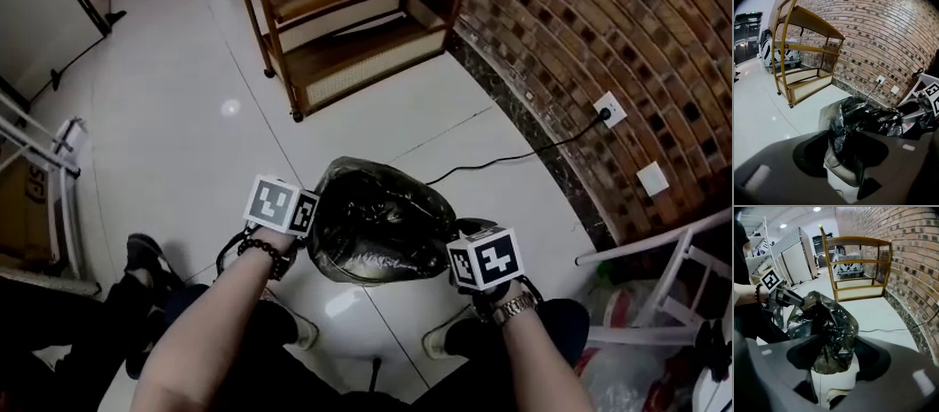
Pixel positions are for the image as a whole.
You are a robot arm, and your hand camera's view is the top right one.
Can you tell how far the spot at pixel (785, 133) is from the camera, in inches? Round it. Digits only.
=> 12
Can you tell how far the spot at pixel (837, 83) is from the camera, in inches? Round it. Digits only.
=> 36
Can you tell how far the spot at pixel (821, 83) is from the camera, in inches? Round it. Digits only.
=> 27
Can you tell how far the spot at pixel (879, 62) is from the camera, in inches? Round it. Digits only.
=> 21
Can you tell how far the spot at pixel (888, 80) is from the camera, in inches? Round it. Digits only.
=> 23
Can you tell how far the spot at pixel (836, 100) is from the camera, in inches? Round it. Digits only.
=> 28
